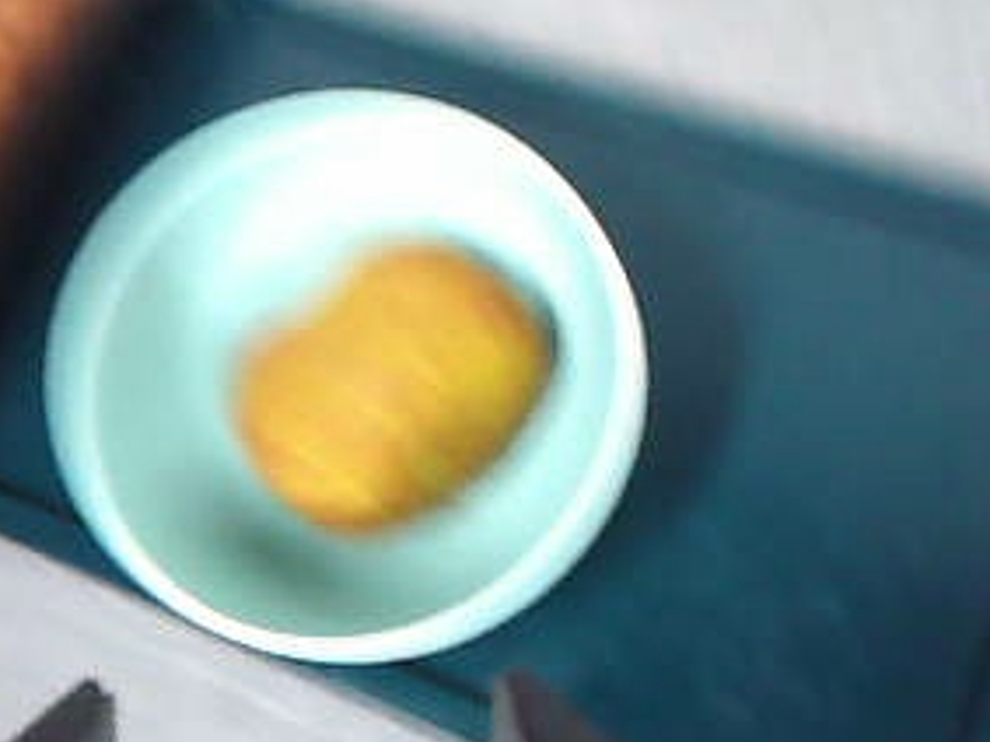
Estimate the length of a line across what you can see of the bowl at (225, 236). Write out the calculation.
Real span ≈ 12.1 cm
Edge pixels: (139, 584), (550, 173)
Span in pixels = √((550 − 139)² + (584 − 173)²) = 581 px
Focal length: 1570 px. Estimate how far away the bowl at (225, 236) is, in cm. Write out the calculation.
Distance from the camera = focal length × real span ÷ span in pixels = 1570 × 12.1 ÷ 581 = 32.7 cm
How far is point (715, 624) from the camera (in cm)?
34.8
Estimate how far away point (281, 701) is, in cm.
36.7
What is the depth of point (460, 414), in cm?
33.3
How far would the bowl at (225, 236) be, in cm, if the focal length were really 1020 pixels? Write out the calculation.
Distance from the camera = focal length × real span ÷ span in pixels = 1020 × 12.1 ÷ 581 = 21.2 cm
